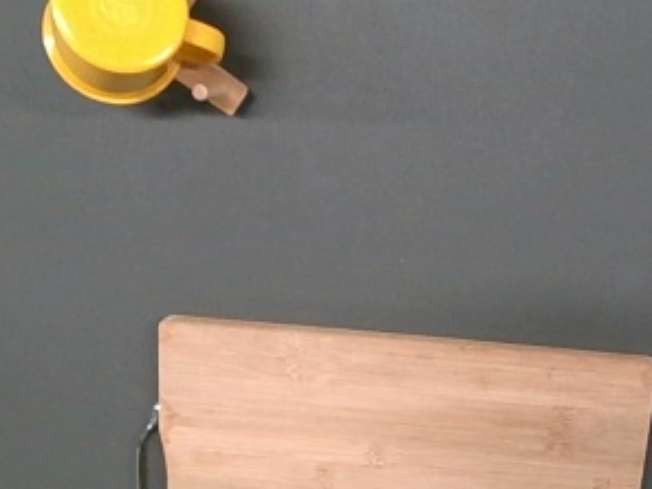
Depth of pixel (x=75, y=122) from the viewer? Maybe 58.2cm.
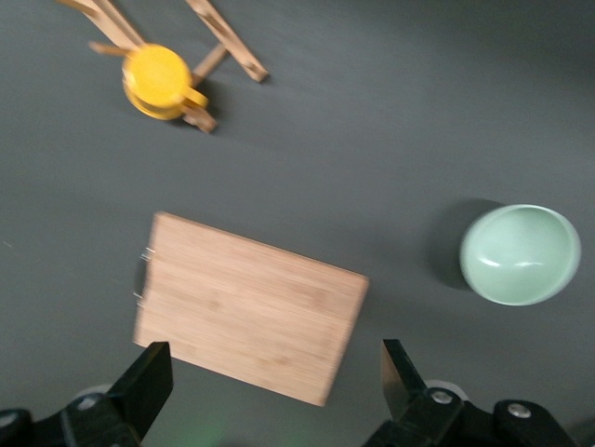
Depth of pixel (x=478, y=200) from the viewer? Maybe 49.5cm.
